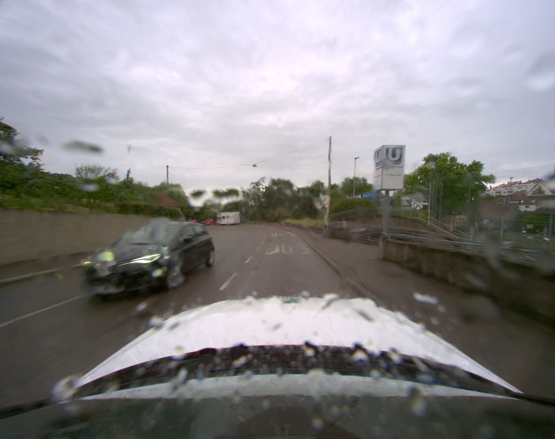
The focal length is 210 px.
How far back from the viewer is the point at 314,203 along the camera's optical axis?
4753cm

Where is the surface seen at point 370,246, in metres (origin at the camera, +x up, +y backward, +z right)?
(-1.48, -10.99, 4.69)

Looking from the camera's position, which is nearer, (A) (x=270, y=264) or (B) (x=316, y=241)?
(A) (x=270, y=264)

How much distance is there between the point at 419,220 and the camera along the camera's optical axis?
25080mm

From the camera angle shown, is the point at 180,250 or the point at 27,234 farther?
the point at 27,234

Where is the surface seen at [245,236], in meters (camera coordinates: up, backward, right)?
(-1.76, -19.81, -3.44)

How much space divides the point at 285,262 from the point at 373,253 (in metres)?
3.90

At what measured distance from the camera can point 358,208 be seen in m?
20.4

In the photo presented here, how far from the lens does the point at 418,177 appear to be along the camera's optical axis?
51.7m

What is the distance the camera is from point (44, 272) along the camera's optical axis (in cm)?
618

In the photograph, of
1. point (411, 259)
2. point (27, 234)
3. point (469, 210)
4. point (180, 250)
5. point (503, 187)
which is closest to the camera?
point (180, 250)

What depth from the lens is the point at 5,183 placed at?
37.1ft

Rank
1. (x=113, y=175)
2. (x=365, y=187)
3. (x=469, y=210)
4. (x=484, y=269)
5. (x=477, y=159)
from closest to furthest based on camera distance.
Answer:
(x=484, y=269)
(x=113, y=175)
(x=469, y=210)
(x=477, y=159)
(x=365, y=187)

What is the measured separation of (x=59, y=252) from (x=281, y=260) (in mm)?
8941

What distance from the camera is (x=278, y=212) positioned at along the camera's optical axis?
40.2 m

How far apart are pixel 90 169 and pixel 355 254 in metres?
14.8

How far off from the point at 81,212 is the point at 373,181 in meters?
12.5

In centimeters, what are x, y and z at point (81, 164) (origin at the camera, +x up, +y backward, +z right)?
(288, -1133, -1089)

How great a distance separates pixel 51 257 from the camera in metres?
7.96

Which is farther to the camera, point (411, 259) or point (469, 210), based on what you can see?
point (469, 210)

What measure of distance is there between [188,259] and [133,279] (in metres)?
1.31

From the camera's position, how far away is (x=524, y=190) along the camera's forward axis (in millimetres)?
16599

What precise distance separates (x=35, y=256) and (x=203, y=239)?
652cm
